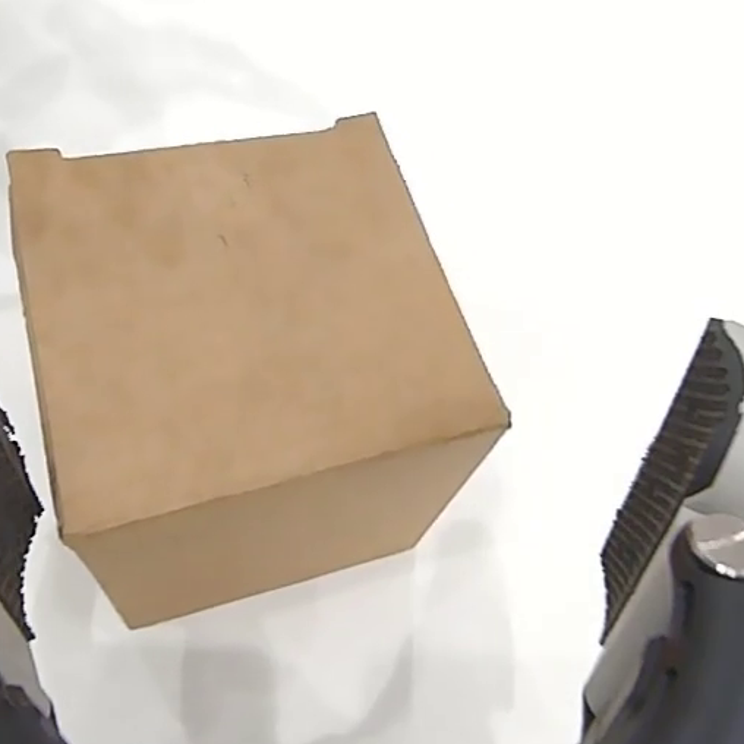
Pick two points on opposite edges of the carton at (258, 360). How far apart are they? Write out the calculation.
Real span ≈ 7.9 cm
Opposite edges: (37, 395), (467, 328)
Span in the image = √((467 − 37)² + (395 − 328)²) = 435 px
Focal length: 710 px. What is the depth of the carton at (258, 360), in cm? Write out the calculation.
Depth = focal length × real span / span in the image = 710 × 7.9 / 435 = 12.9 cm
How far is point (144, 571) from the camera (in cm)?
14.0
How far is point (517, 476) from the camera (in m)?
0.222
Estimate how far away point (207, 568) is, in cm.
15.2
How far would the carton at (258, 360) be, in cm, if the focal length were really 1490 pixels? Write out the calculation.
Depth = focal length × real span / span in the image = 1490 × 7.9 / 435 = 27.1 cm
